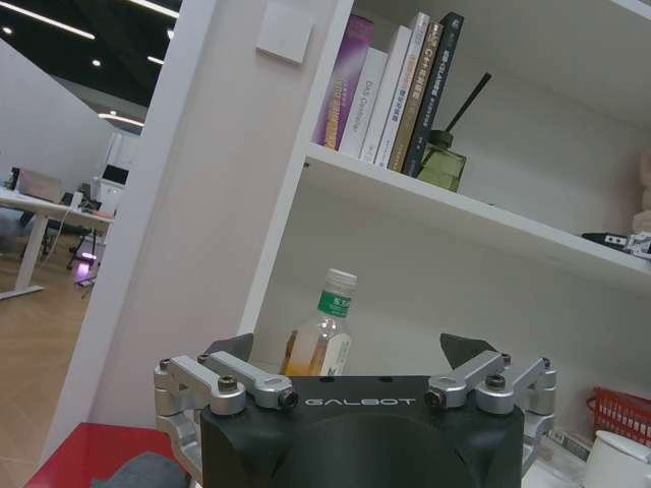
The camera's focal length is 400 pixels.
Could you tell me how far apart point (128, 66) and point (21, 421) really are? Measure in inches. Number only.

191.3

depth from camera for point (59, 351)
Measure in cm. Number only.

231.8

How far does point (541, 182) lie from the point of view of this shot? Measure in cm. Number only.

81.2

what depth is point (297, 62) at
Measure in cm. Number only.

72.3

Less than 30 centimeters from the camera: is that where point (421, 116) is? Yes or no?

no

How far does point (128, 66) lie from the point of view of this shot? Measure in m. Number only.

5.132

